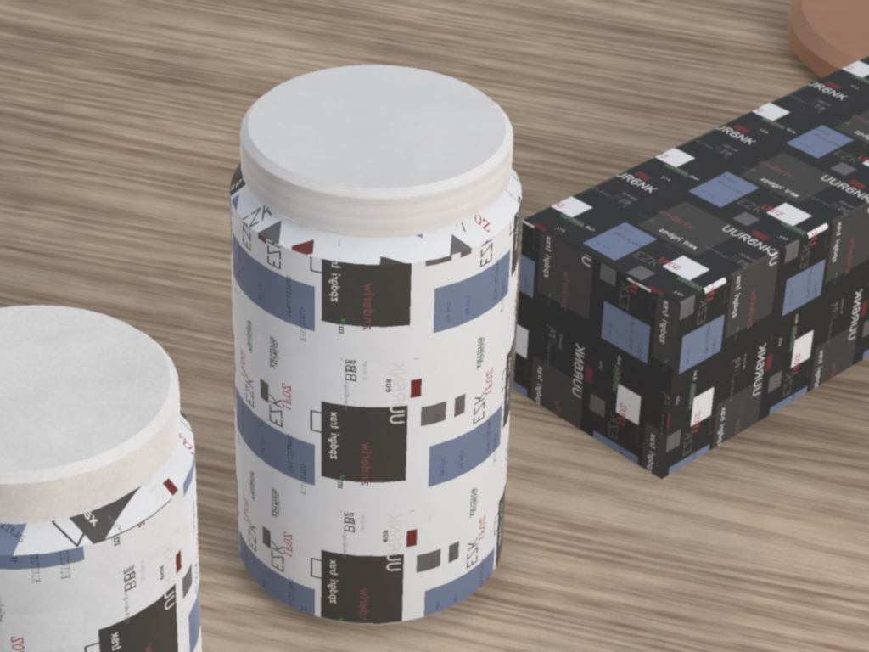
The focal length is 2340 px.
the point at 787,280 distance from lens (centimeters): 75
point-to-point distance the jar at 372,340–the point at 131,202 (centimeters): 29
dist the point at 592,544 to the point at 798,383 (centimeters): 11
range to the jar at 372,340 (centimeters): 62
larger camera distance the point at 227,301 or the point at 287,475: point at 227,301
